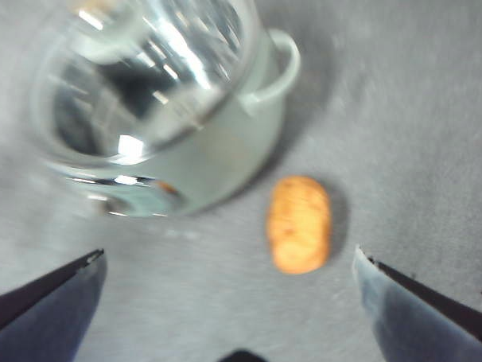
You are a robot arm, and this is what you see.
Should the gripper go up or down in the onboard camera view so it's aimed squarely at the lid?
up

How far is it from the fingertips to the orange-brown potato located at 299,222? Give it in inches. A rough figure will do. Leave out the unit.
7

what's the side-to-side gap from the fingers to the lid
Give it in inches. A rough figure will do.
5 left

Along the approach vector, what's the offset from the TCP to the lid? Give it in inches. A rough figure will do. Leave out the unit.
12

